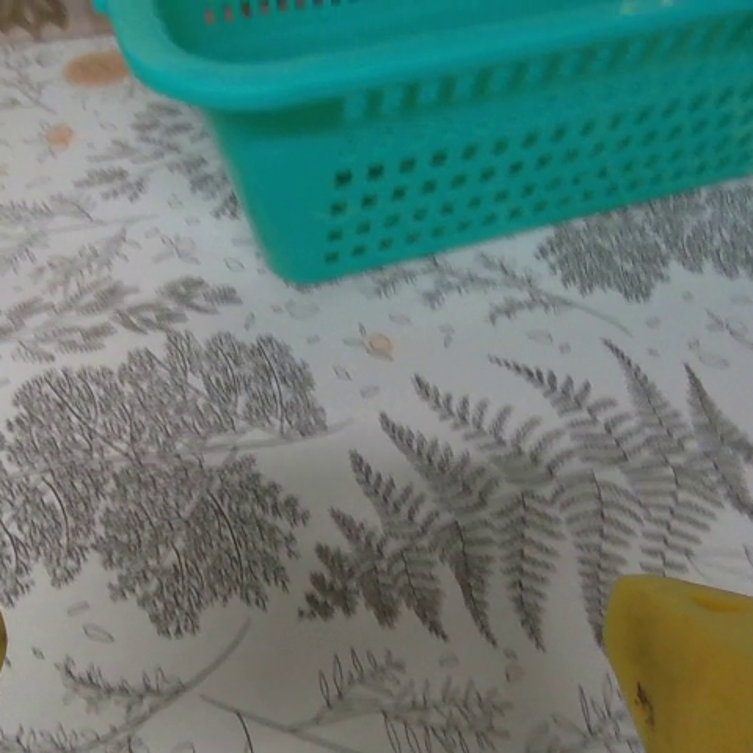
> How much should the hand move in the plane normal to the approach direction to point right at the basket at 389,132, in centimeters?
Right: 2.5 centimetres, up: 6.1 centimetres
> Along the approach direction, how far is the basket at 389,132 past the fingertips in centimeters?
Roughly 11.4 centimetres
